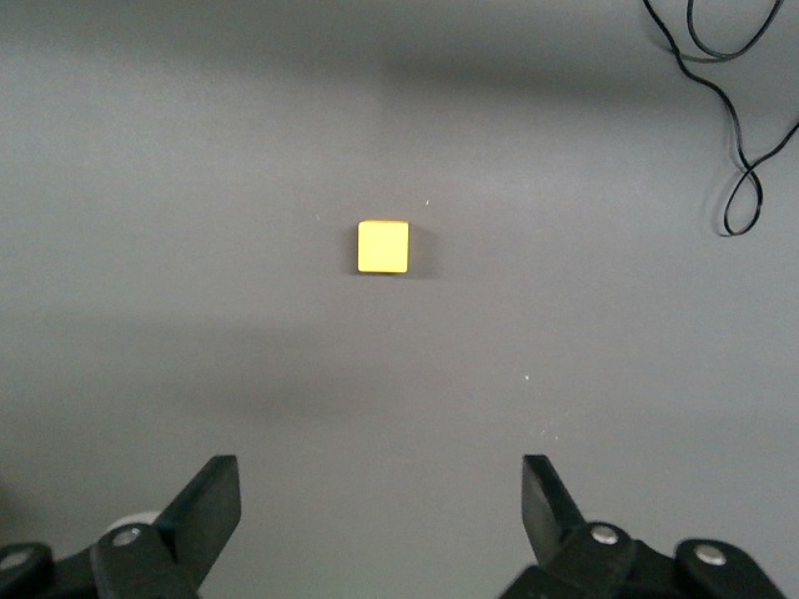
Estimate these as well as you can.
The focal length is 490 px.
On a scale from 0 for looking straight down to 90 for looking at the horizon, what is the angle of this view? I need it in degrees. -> 10°.
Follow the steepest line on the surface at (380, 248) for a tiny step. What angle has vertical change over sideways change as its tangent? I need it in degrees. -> 4°.
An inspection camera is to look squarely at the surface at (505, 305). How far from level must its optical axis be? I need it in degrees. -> 90°.
